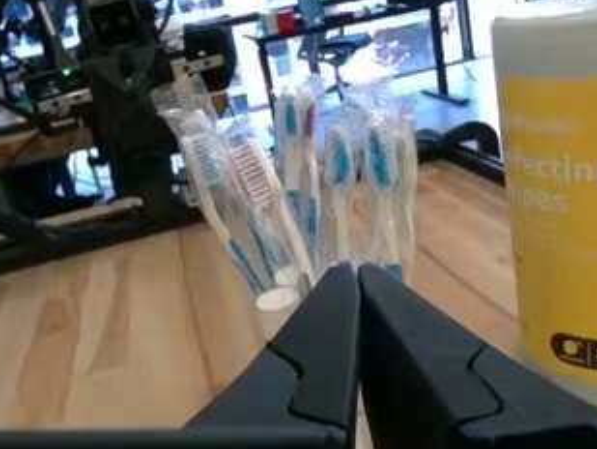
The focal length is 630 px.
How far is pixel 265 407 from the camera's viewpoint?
62 mm

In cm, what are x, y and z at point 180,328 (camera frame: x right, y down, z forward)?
(-9.7, 8.4, 52.4)

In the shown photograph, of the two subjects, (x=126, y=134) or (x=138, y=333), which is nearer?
(x=138, y=333)

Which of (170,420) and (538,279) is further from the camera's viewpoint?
(170,420)

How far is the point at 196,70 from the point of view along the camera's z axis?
1.863 feet

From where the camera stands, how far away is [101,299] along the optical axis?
0.606m

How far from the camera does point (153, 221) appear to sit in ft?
2.423

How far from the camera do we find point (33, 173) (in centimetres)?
189.4

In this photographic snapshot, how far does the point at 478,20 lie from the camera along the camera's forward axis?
4809 mm

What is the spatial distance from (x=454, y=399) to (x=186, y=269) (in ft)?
1.907

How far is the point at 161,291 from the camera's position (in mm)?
594

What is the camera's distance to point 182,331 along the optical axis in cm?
51.6

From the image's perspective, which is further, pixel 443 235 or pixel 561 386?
pixel 443 235

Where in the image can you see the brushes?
(310, 188)

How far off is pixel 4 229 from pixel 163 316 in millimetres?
276

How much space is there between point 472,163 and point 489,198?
9.5cm

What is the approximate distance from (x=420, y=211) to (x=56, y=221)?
455 mm

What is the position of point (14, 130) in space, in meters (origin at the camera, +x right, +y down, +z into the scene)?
(-0.763, -0.253, 1.684)
